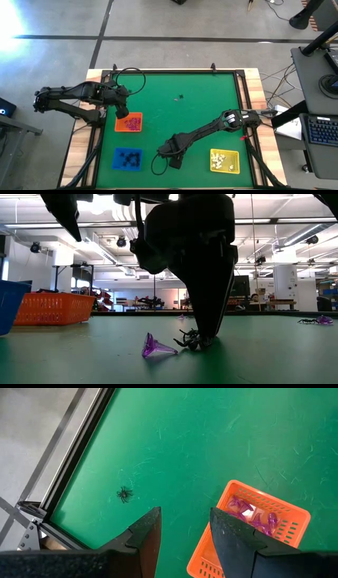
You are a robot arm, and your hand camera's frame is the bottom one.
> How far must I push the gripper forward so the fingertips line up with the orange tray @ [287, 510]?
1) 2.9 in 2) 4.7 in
2) 4.7 in
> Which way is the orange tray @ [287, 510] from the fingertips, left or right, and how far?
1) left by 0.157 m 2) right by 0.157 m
2) right by 0.157 m
